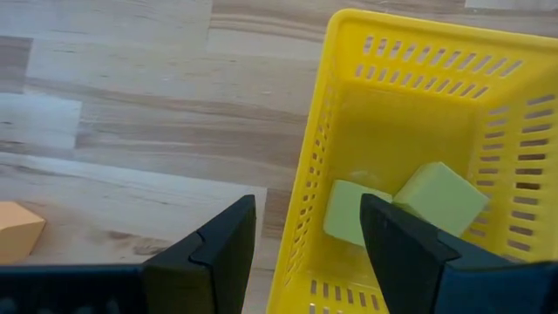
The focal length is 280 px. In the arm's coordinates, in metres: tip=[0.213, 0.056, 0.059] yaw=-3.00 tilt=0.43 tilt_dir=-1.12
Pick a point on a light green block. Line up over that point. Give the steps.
Light green block: at (342, 221)
Spot straight below the gripper: (316, 195)
Gap right in the picture ≈ 0.014 m
Gap up in the picture ≈ -0.013 m
Picture right, in the arm's axes = (cos(yaw), sin(yaw)) = (cos(-3.00), sin(-3.00)) = (-0.990, -0.141)
Picture up, in the arm's axes = (-sin(yaw), cos(yaw)) = (0.141, -0.990)
Move = gap right * picture right + gap up * picture up = 0.014 * (-0.990, -0.141) + (-0.013) * (0.141, -0.990) = (-0.016, 0.011) m
Target = tip + move = (0.213, 0.056) + (-0.016, 0.011) = (0.197, 0.067) m
Length of the move = sqrt((-0.016)^2 + 0.011^2) = 0.019 m
Lined up before the move (within 0.02 m)? 0.019 < 0.02, so yes
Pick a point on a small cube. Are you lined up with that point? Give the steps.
Small cube: at (22, 225)
Spot straight below the gripper: (316, 195)
Gap right in the picture ≈ -0.194 m
Gap up in the picture ≈ -0.022 m
Picture right, in the arm's axes = (cos(yaw), sin(yaw)) = (cos(-3.00), sin(-3.00)) = (-0.990, -0.141)
Picture up, in the arm's axes = (-sin(yaw), cos(yaw)) = (0.141, -0.990)
Move = gap right * picture right + gap up * picture up = -0.194 * (-0.990, -0.141) + (-0.022) * (0.141, -0.990) = (0.189, 0.049) m
Target = tip + move = (0.213, 0.056) + (0.189, 0.049) = (0.402, 0.105) m
Length of the move = sqrt(0.189^2 + 0.049^2) = 0.195 m
Lined up (within 0.02 m)? 0.195 >= 0.02, so no
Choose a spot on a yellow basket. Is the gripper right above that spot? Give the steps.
Yellow basket: at (434, 92)
Spot straight below the gripper: (316, 195)
Gap right in the picture ≈ 0.072 m
Gap up in the picture ≈ 0.061 m
Picture right, in the arm's axes = (cos(yaw), sin(yaw)) = (cos(-3.00), sin(-3.00)) = (-0.990, -0.141)
Picture up, in the arm's axes = (-sin(yaw), cos(yaw)) = (0.141, -0.990)
Move = gap right * picture right + gap up * picture up = 0.072 * (-0.990, -0.141) + 0.061 * (0.141, -0.990) = (-0.063, -0.071) m
Target = tip + move = (0.213, 0.056) + (-0.063, -0.071) = (0.150, -0.015) m
Length of the move = sqrt((-0.063)^2 + (-0.071)^2) = 0.095 m
Lined up (within 0.02 m)? 0.095 >= 0.02, so no
